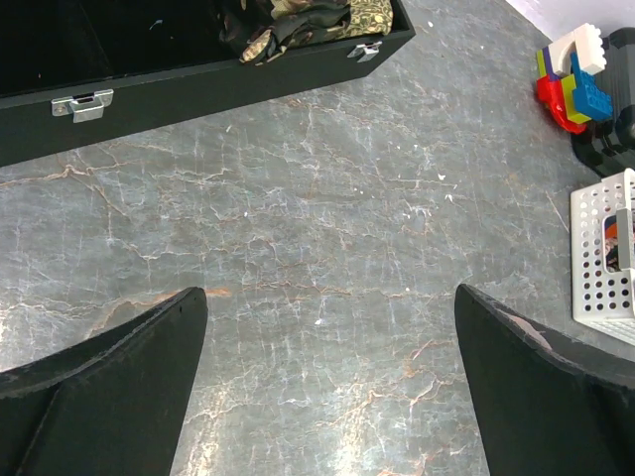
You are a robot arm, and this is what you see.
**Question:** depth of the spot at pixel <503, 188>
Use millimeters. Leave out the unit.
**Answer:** 530

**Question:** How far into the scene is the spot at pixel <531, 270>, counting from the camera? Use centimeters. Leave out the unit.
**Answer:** 52.5

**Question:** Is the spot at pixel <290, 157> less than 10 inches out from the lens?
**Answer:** Nope.

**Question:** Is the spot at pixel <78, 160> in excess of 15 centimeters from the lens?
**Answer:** Yep.

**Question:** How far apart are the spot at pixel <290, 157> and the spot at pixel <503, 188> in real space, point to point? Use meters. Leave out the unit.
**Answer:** 0.300

